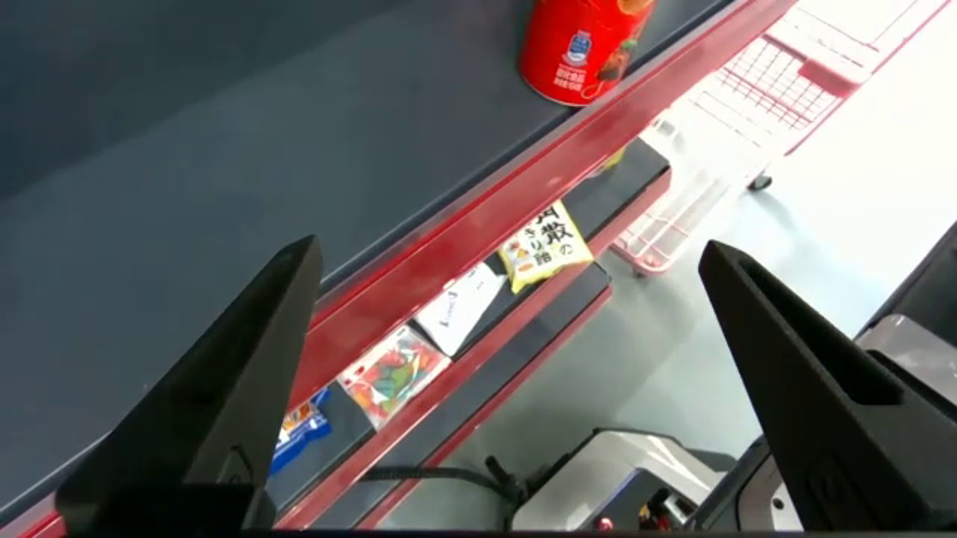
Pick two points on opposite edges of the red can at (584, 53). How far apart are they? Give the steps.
True size: about 6.2 cm
Edges: (522, 53), (631, 53)
Apparent size = 631 - 522 = 109 px
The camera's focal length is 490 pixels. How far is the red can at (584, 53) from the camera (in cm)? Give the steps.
Depth = focal length * true size / apparent size = 490 * 6.2 / 109 = 27.9 cm
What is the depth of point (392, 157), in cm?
26.8
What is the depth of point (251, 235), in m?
0.241
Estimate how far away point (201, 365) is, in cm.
8.6
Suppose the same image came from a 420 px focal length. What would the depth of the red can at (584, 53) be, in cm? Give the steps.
Depth = focal length * true size / apparent size = 420 * 6.2 / 109 = 23.9 cm
